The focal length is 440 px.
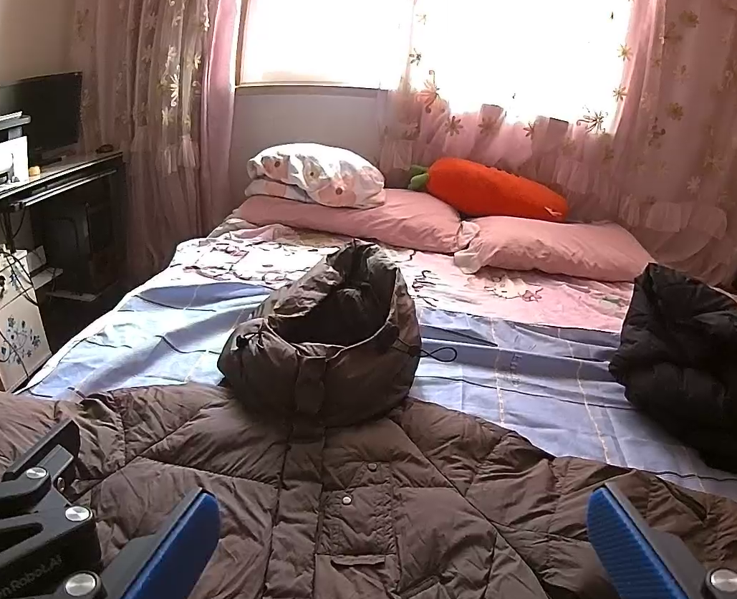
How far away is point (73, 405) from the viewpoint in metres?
0.48

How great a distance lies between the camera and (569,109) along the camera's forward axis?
137.2 cm

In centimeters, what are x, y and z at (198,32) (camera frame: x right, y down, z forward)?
(-64.3, -100.9, 133.5)

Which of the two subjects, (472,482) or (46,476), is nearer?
(46,476)

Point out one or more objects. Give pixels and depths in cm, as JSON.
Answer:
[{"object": "carrot plush", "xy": [491, 188], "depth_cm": 139.6}, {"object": "black jacket", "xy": [699, 370], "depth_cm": 54.8}]

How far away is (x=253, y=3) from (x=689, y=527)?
2026 mm

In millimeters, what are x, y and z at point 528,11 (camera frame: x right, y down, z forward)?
(520, -1039, 1238)

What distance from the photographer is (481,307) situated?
0.94m

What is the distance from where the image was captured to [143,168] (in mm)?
1573

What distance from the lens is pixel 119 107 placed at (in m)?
1.55

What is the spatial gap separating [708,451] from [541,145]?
1219mm

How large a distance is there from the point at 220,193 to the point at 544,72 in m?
1.29

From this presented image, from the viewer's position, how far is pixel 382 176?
1.52 metres

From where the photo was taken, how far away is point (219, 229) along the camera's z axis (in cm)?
127.6

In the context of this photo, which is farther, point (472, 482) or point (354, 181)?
point (354, 181)

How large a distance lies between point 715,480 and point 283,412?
0.65m

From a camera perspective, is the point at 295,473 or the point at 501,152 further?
the point at 501,152

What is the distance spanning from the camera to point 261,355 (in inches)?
21.28
